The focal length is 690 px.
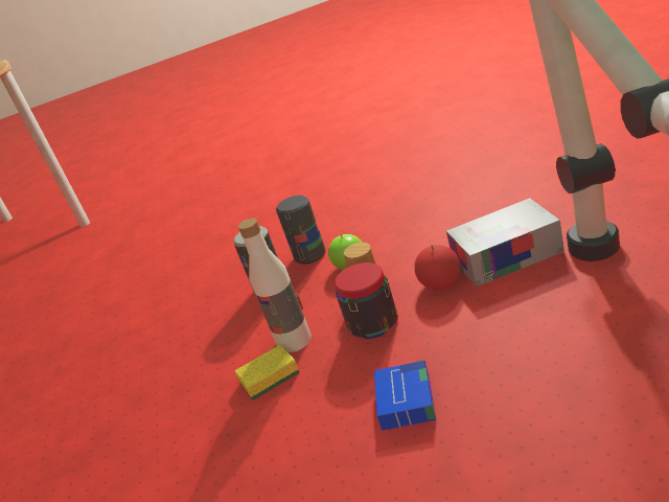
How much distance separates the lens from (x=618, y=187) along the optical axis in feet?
4.146

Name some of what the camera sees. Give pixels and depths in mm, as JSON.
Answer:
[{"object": "bottle", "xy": [274, 291], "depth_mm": 1060}, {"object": "box", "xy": [506, 241], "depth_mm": 1106}, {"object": "sponge", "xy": [267, 371], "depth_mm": 1051}, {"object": "jar", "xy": [366, 300], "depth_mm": 1050}]

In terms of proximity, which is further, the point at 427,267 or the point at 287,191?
the point at 287,191

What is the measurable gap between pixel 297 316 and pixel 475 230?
0.330 m

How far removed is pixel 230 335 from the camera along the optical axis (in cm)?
121.1

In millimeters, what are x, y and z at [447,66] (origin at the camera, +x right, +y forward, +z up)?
(343, 2099, 559)

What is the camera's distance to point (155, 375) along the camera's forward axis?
1170 millimetres

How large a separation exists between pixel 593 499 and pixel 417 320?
16.05 inches

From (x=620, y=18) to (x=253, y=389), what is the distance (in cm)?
162.8

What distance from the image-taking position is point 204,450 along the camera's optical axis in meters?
0.984

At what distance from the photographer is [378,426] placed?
3.053 ft

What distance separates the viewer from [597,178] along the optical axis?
1.036 meters

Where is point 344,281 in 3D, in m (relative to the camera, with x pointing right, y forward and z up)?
(0.015, 1.074, -0.048)

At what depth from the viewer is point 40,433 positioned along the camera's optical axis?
1124mm

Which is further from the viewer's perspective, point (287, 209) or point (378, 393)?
point (287, 209)

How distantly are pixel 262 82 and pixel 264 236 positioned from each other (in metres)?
1.455

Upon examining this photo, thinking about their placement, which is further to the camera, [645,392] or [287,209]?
[287,209]

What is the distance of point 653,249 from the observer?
1086 millimetres
